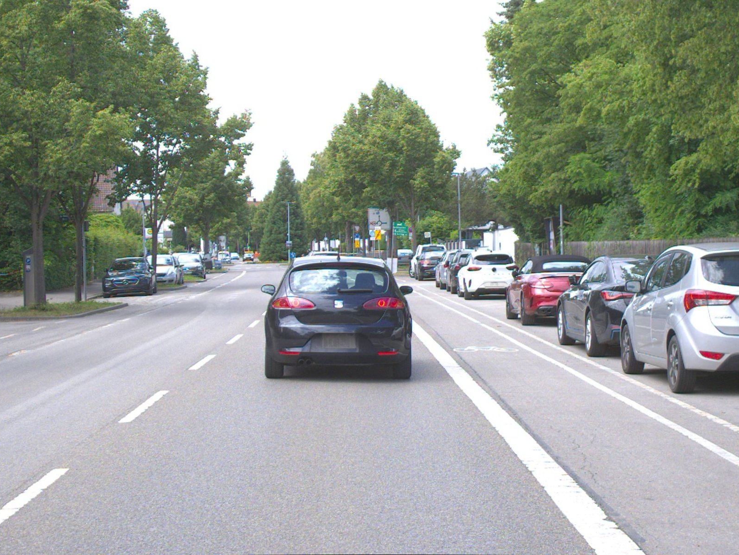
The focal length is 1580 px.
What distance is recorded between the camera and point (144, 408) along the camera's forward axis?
15205 mm

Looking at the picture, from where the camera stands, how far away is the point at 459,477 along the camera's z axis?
35.1 ft

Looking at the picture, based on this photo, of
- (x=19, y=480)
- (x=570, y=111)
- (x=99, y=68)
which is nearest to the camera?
(x=19, y=480)

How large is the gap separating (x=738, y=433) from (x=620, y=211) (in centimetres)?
3862

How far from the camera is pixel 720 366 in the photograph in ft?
53.8

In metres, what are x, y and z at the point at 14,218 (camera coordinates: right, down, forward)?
(-14.77, -2.45, 65.78)

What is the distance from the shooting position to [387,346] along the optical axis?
1749 centimetres

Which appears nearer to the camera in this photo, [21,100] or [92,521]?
[92,521]

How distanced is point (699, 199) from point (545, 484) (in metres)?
29.8

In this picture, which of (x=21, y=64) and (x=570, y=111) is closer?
(x=21, y=64)

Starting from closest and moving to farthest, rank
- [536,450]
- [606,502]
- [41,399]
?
[606,502]
[536,450]
[41,399]

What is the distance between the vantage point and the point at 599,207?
56624 mm

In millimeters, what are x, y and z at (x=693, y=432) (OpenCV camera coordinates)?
(2758, 1307, 13499)

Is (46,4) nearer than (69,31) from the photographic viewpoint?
Yes

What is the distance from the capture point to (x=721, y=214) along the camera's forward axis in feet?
125

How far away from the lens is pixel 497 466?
36.8 feet

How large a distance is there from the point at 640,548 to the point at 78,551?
2.89m

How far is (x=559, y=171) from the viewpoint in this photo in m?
56.2

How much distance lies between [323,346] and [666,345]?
12.9ft

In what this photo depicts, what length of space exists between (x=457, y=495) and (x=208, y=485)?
1616 millimetres

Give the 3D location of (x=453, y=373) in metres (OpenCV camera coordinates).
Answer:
(1.04, 1.18, 19.62)

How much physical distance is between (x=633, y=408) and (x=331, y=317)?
3696 mm

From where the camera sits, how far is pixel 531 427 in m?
13.6
